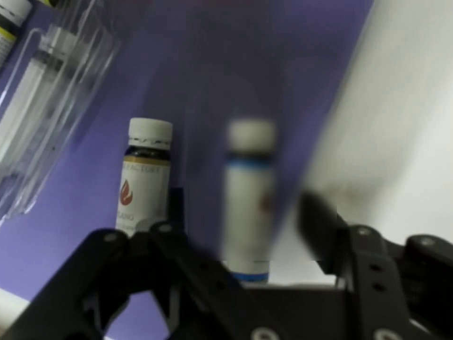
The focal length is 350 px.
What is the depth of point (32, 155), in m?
0.171
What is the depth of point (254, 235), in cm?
15.9
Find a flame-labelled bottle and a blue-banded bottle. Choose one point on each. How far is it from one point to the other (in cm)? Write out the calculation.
Flame-labelled bottle: at (145, 179), depth ≈ 16.2 cm
Blue-banded bottle: at (249, 203), depth ≈ 15.8 cm
Gap across the image ≈ 4.9 cm
Depth gap = 16.2 - 15.8 = 0.4 cm
Distance = sqrt(gap across the image^2 + depth gap^2) = sqrt(4.9^2 + 0.4^2) = 4.9 cm
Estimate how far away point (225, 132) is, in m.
0.182
